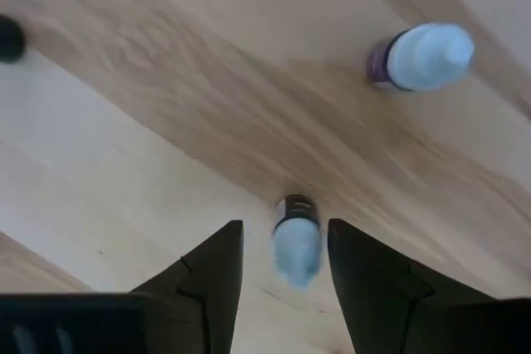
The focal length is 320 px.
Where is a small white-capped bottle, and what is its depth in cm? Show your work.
Position in the image: (419, 60)
Edges: (408, 31), (433, 89)
Apparent size = √((433 - 408)² + (89 - 31)²) = 63 px
Real size ≈ 1.7 cm
Depth = focal length · real size / apparent size = 320 · 1.7 / 63 = 8.6 cm
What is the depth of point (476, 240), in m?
0.136
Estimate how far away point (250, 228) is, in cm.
14.2
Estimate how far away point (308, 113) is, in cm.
12.6
